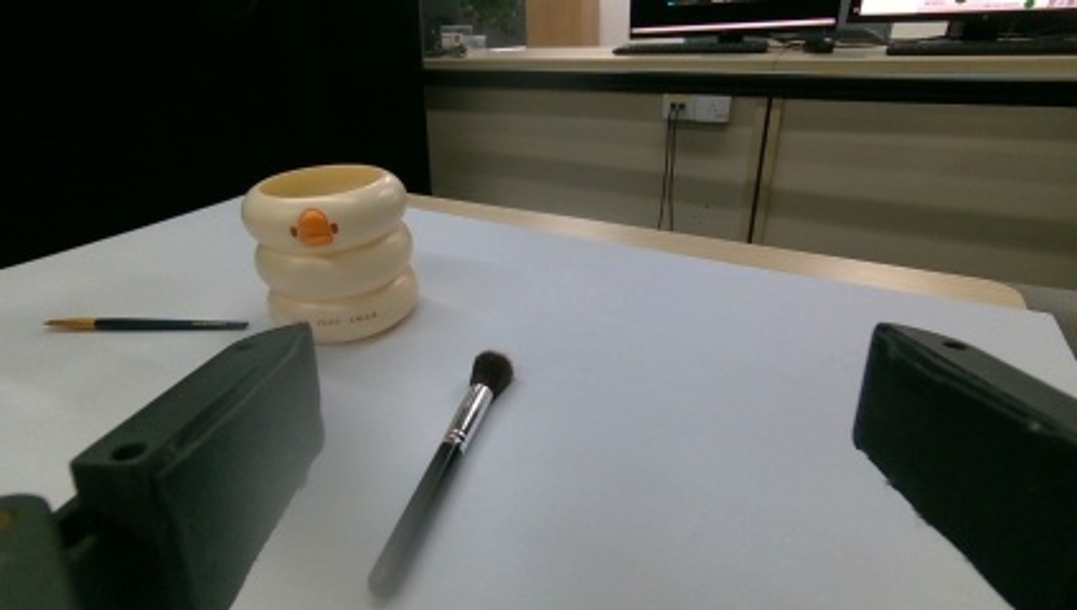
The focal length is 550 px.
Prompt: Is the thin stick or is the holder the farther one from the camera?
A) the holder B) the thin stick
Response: B

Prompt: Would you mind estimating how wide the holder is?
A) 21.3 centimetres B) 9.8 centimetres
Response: B

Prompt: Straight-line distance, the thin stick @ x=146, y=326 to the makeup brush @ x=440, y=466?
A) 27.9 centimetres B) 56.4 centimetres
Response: A

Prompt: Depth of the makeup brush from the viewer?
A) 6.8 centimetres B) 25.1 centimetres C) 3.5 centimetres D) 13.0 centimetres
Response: B

